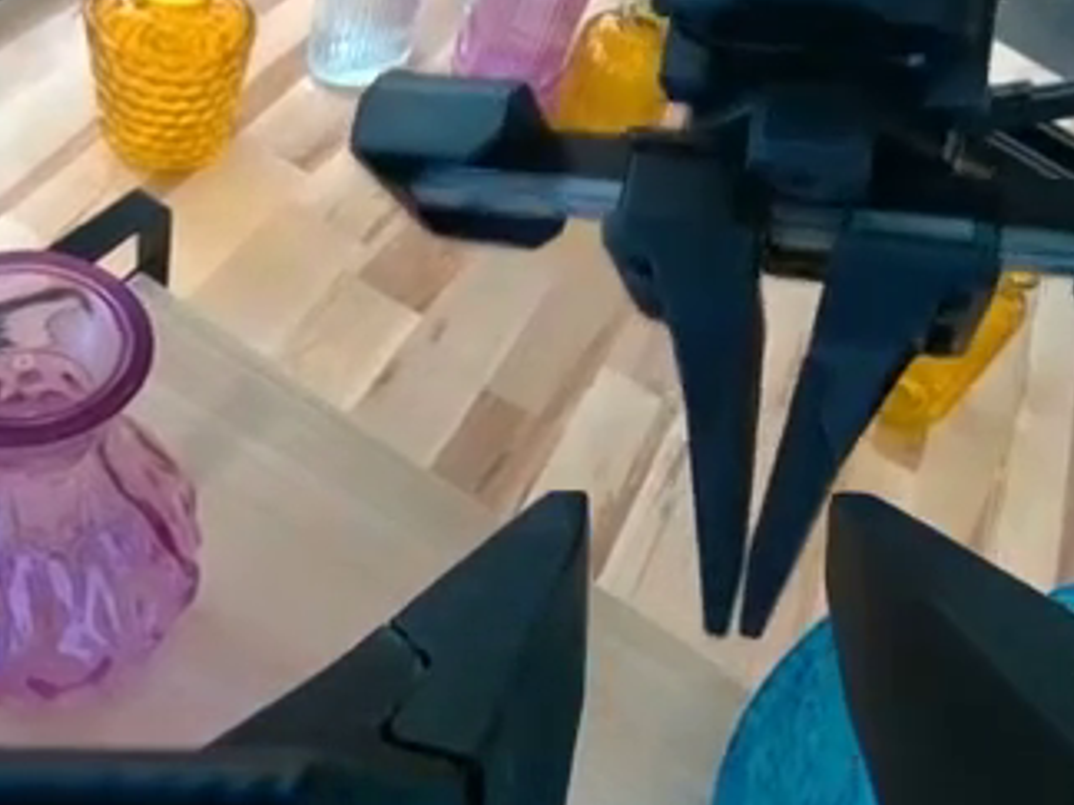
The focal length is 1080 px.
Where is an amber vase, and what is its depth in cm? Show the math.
Pixel: (167, 14)
Edges: (91, 54), (246, 54)
Span in the image = 246 - 91 = 155 px
Actual span ≈ 6.6 cm
Distance from the camera = focal length × actual span / span in the image = 1080 × 6.6 / 155 = 46.0 cm
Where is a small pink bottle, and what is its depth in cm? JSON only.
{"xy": [512, 41], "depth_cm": 60.5}
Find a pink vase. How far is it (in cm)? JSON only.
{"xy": [41, 531], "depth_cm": 18.7}
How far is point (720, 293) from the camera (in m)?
0.200
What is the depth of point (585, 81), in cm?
59.8
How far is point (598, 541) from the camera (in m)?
0.485
